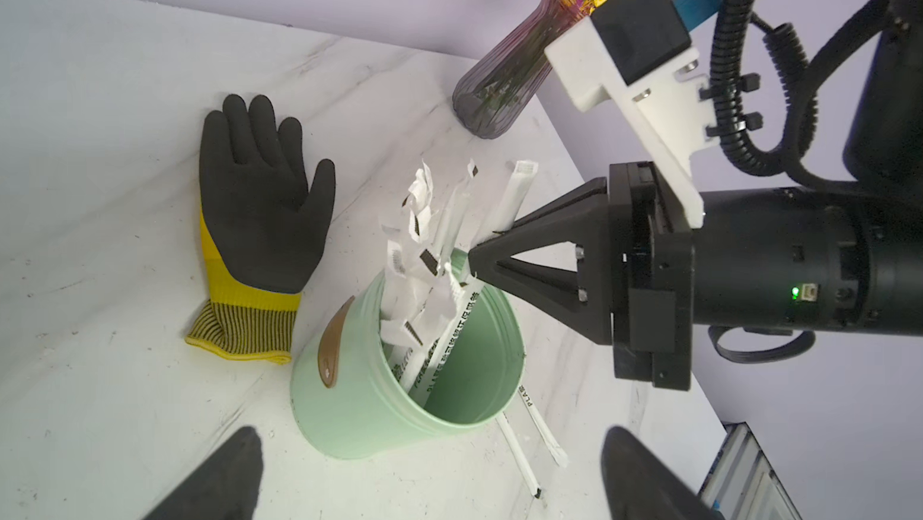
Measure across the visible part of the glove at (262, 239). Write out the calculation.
Actual span ≈ 22.4 cm
Edges: (253, 358), (272, 109)
Span in the image = √((272 − 253)² + (358 − 109)²) = 250 px
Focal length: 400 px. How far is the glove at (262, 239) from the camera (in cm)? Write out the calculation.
Depth = focal length × actual span / span in the image = 400 × 22.4 / 250 = 35.8 cm
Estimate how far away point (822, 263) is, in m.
0.150
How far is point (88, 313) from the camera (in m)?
0.269
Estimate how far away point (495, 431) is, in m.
0.404
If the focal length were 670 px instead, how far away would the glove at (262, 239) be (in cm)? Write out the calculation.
Depth = focal length × actual span / span in the image = 670 × 22.4 / 250 = 60.0 cm
